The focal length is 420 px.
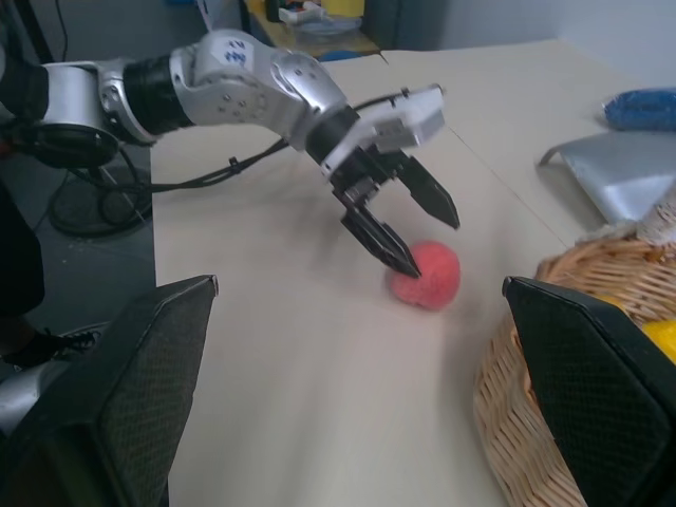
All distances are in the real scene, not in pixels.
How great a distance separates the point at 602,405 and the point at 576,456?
0.013 metres

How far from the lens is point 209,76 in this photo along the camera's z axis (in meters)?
0.287

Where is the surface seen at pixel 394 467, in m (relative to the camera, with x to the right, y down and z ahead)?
(0.040, 0.138, 0.265)

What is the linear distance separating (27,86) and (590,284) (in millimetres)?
409

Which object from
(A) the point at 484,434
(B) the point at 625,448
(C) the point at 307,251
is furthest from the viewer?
(C) the point at 307,251

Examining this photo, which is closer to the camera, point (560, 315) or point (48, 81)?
point (560, 315)

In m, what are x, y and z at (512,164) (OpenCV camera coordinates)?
(0.222, -0.108, 0.508)

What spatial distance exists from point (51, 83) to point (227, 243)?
0.182m

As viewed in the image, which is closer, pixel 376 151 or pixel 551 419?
pixel 551 419

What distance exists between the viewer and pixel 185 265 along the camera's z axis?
0.376 metres

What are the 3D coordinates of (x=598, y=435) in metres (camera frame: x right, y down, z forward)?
(0.044, 0.030, 0.067)

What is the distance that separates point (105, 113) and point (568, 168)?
50.0cm

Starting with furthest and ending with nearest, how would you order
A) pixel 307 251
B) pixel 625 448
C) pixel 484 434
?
pixel 307 251
pixel 484 434
pixel 625 448

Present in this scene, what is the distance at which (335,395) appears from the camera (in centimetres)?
30.0

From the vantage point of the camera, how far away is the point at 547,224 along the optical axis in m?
0.433

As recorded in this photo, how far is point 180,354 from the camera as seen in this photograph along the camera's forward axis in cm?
7.9

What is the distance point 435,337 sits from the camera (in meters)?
0.331

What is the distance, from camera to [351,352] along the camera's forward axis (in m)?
0.323

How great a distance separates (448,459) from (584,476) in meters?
0.220

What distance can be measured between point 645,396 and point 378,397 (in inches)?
10.03

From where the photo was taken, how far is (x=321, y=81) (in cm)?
31.2

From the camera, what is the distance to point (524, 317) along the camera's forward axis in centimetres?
9.5
